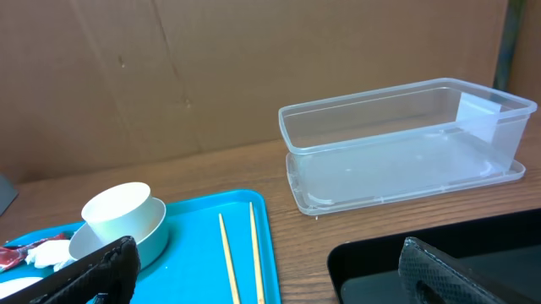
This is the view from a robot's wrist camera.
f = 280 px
the fingertips are the origin. camera axes are x right, y down, z forward. where is the white cup, in centimeters?
[-16.5, 4.1, 20.9]

